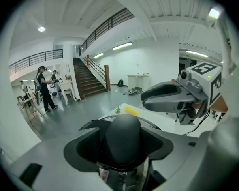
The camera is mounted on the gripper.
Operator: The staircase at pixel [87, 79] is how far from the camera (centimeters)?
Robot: Roughly 299cm from the viewpoint.
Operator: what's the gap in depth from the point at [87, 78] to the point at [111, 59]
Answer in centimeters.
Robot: Just about 87cm.
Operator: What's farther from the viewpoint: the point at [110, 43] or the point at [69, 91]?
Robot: The point at [110, 43] sits farther back.
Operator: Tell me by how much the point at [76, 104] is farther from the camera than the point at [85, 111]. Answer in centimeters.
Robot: 34cm farther.
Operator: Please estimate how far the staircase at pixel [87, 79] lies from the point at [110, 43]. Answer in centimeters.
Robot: They're about 234cm apart.
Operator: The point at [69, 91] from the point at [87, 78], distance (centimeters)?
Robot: That's roughly 124cm.
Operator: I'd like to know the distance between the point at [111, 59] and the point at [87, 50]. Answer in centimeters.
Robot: About 176cm apart.
